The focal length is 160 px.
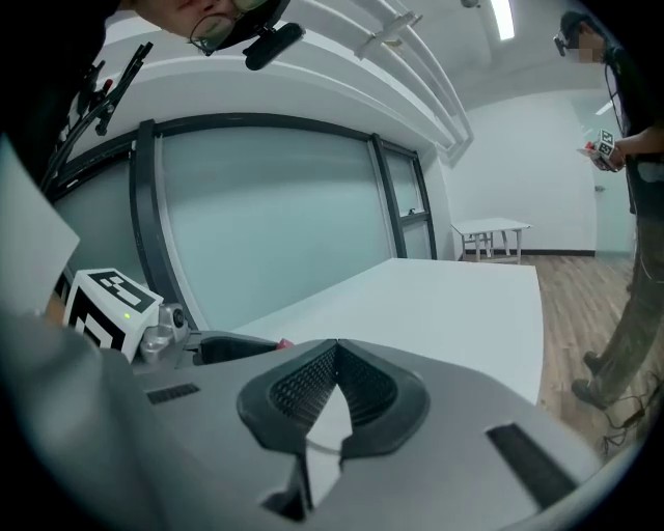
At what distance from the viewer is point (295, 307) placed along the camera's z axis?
1.701ft

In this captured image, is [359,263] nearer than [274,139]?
No

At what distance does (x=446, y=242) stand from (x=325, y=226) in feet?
5.435

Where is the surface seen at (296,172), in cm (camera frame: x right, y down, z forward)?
(-22.6, -55.7, 85.7)

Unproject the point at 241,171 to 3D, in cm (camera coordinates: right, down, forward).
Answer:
(-48.2, -48.7, 68.1)

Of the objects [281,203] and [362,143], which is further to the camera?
[362,143]

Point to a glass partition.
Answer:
(269,227)

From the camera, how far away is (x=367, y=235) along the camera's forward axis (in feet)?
4.029

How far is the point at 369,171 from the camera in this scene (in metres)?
1.207

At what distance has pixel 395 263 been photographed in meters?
0.677

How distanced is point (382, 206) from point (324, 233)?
2.142ft

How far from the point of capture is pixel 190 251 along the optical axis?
581 mm

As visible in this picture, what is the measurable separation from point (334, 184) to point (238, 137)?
665 millimetres

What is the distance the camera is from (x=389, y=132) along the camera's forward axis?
110.0 cm

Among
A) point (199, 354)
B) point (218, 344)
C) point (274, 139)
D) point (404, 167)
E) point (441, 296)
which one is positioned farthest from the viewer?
point (404, 167)

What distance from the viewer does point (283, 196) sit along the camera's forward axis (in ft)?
2.717

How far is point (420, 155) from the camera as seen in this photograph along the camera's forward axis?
1522mm

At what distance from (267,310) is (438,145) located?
2652 mm
